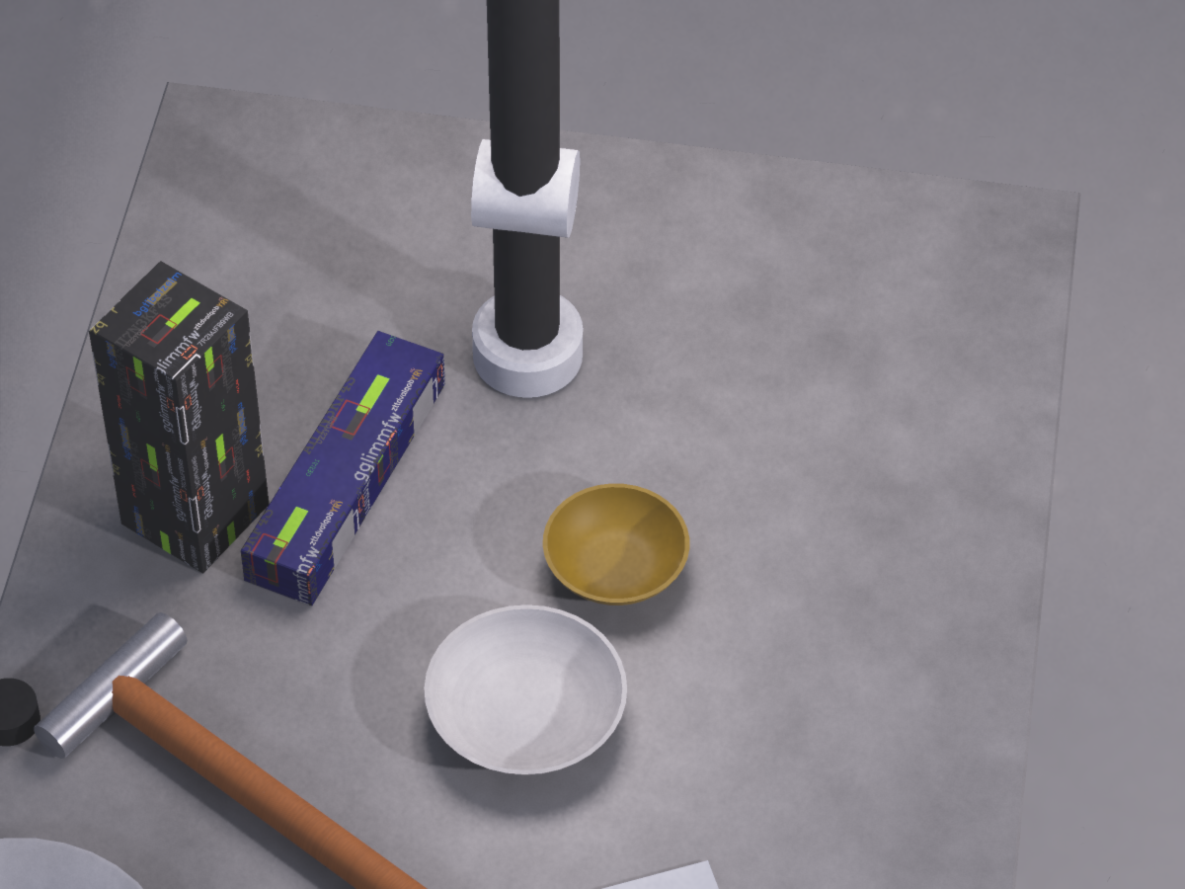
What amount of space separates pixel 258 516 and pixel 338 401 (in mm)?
92

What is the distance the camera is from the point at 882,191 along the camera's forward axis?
242.3 cm

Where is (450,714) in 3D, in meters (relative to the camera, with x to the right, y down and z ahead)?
(-0.088, 0.168, 2.137)

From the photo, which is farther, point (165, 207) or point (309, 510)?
point (165, 207)

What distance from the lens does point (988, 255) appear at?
7.831 feet

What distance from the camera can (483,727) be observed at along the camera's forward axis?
214.0 cm

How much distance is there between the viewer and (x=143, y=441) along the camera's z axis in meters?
2.137

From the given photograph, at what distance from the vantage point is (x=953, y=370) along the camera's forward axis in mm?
2323

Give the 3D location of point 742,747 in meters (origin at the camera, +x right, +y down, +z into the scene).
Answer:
(0.093, 0.189, 2.137)

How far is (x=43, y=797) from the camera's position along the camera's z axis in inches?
83.10

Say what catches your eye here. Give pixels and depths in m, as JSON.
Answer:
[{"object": "hammer", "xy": [206, 754], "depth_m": 2.102}, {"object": "box", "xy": [181, 415], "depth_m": 2.083}]

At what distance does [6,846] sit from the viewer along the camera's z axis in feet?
6.767

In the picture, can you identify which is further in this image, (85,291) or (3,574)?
(85,291)

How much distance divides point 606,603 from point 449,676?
11.1cm

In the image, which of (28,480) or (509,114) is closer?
(509,114)

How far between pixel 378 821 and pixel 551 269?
383 millimetres

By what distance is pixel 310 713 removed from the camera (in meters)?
2.150

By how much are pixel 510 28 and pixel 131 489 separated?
1.310 ft
